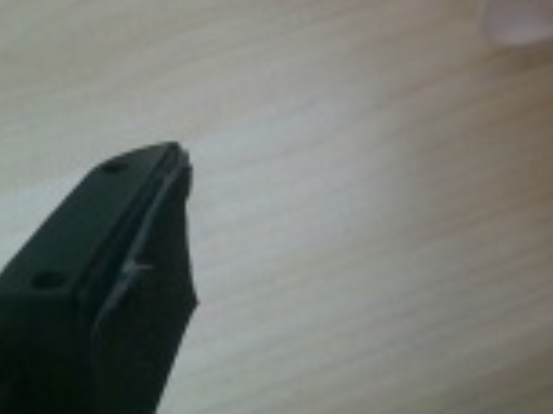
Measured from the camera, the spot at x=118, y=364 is 7.9 centimetres away.
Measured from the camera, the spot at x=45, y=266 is 7.6 centimetres away.
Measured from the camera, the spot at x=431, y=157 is 25.0 centimetres away.
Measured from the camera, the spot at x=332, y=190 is 24.7 centimetres away.
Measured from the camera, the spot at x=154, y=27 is 25.4 centimetres away.
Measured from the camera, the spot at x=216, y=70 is 25.2 centimetres away.
